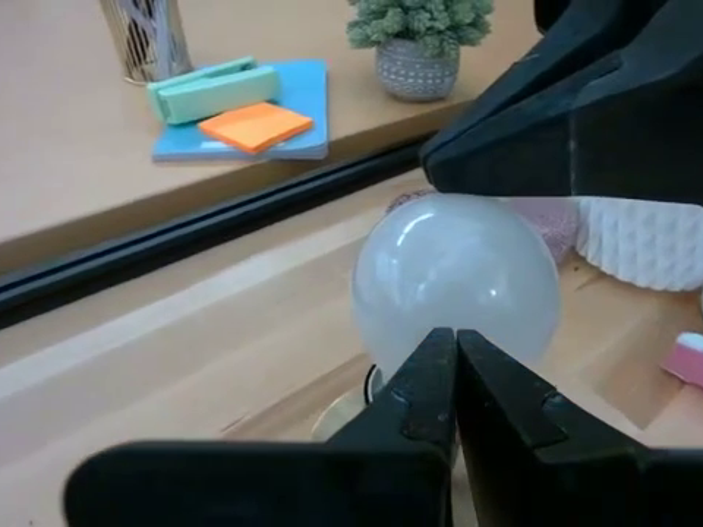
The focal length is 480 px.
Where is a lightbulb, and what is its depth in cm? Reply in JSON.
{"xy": [454, 270], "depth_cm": 12.1}
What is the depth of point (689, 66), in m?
0.102
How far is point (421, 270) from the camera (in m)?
0.122
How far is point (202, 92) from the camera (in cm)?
44.4
